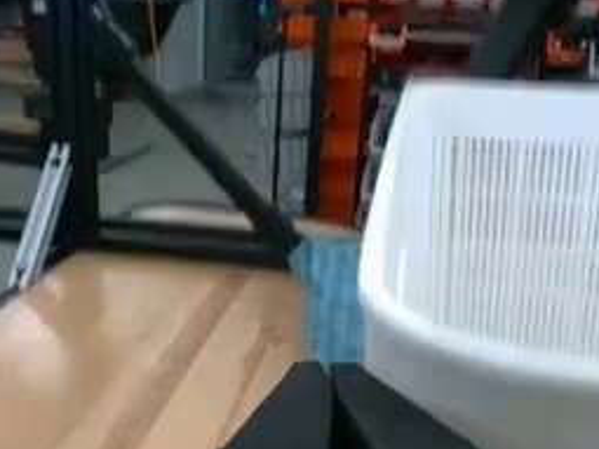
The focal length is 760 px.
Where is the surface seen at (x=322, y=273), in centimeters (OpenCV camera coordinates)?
(1.6, 3.7, 57.0)

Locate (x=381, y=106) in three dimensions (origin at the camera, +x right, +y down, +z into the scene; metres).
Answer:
(0.250, -0.362, 2.423)

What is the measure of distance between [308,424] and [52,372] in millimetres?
478

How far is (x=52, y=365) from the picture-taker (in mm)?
527

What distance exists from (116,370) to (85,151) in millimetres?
285

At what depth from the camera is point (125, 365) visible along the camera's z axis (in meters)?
0.537

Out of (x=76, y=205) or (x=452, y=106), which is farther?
(x=76, y=205)

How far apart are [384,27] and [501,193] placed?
2105mm

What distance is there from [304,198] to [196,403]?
2142 mm

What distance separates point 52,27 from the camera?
27.65 inches

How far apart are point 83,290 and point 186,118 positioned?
18.9 cm

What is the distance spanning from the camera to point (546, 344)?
0.356m

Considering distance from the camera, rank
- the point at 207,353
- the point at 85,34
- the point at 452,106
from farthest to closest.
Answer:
the point at 85,34, the point at 207,353, the point at 452,106

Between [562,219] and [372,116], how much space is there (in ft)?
7.041

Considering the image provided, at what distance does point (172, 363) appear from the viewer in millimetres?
540

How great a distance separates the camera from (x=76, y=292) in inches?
25.81

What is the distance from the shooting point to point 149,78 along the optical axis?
0.720 meters

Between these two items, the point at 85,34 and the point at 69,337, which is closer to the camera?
the point at 69,337

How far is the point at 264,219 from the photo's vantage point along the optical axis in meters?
0.726

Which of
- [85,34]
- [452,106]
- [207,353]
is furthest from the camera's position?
[85,34]

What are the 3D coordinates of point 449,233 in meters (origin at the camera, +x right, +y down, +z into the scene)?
(0.067, 0.005, 0.351)

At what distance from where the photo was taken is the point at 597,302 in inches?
13.78
